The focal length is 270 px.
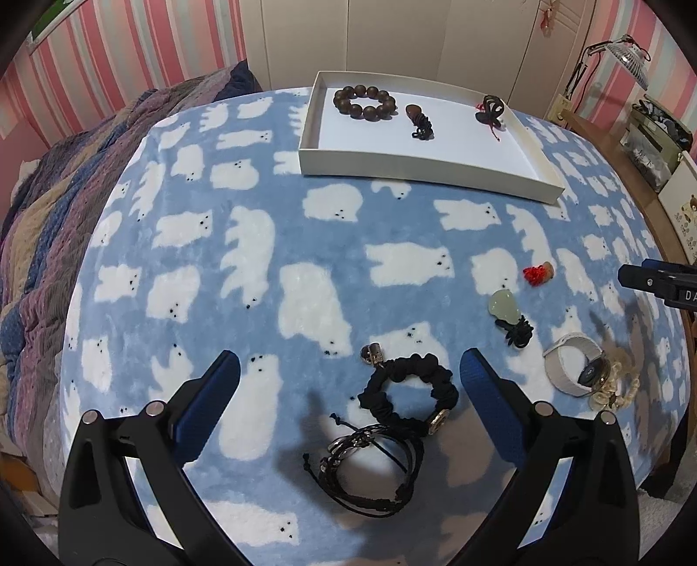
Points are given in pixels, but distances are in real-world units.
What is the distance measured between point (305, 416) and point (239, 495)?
0.280 feet

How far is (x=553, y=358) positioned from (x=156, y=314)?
0.351 m

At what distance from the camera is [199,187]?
0.258m

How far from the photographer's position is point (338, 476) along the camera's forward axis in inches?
5.92

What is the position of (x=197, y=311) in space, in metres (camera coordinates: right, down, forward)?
(-0.124, 0.028, 0.197)

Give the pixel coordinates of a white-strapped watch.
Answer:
[566, 370]

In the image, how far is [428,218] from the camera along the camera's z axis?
9.94 inches

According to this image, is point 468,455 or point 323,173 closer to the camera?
point 468,455

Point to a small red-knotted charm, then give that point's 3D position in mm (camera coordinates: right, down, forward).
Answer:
(539, 273), at (189, -4, 218)

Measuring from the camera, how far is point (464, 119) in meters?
0.354

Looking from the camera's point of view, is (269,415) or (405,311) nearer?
(269,415)

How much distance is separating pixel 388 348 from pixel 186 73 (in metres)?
1.953

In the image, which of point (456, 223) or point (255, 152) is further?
point (255, 152)

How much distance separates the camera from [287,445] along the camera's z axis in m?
0.158

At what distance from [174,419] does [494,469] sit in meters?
0.219

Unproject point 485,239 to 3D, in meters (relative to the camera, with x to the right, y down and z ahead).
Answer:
(0.140, -0.039, 0.246)

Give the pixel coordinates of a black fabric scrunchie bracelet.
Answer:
(410, 394)

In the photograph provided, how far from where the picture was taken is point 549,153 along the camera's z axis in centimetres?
34.5

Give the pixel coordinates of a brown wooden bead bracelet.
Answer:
(365, 102)

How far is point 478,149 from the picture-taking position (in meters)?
0.317

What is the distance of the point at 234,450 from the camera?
15.2 centimetres

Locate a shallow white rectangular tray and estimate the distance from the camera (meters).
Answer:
[427,168], 0.254 meters
